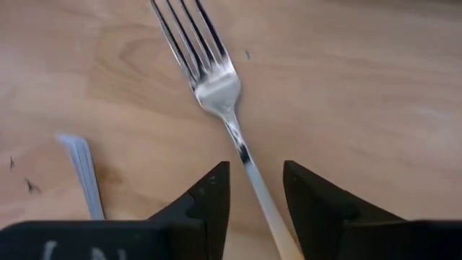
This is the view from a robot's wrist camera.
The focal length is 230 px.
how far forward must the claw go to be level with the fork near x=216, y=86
About 2.6 centimetres.
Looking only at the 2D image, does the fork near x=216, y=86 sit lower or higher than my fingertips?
Higher.
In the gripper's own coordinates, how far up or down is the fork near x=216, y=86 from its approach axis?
Up: 3.6 centimetres.
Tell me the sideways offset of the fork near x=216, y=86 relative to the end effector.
Left: 1.9 centimetres.
